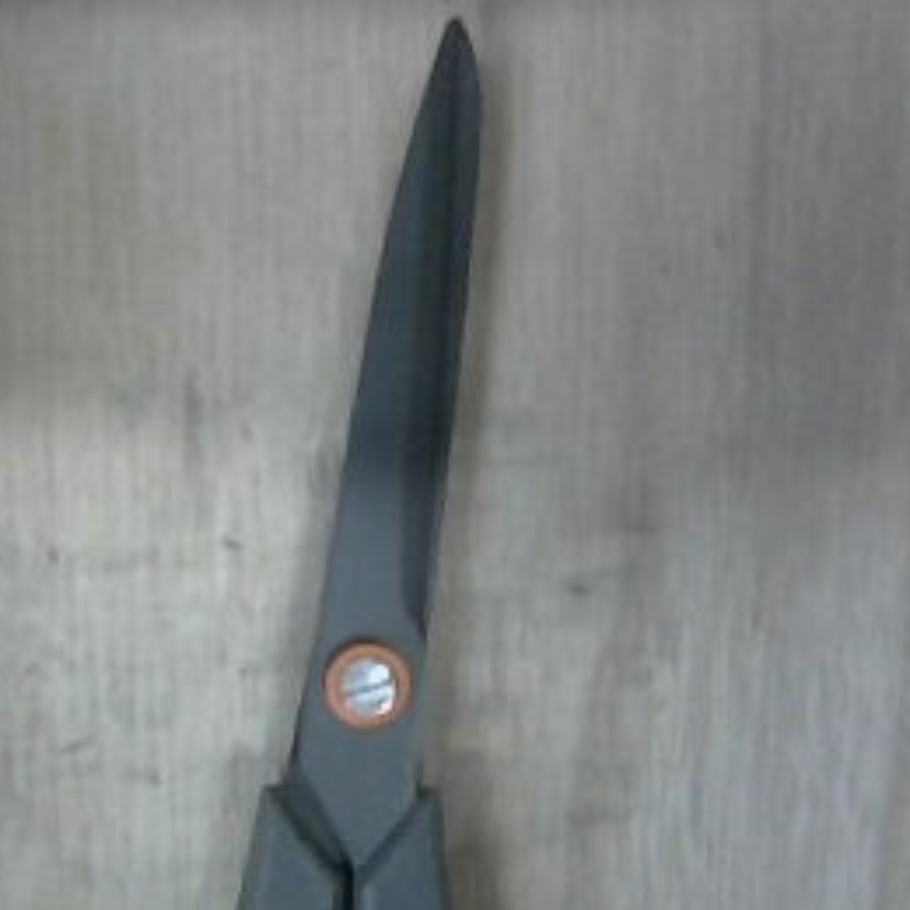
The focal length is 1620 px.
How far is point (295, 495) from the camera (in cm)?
20.4
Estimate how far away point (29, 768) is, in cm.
20.6
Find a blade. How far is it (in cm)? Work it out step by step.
Pixel: (355, 771)
Edge pixels: (346, 847), (431, 71)
Apparent size = √((431 − 346)² + (847 − 71)²) = 781 px
Physical size ≈ 9.7 cm
Distance from the camera = focal length × physical size / apparent size = 1620 × 9.7 / 781 = 20.1 cm
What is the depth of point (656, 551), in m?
0.210
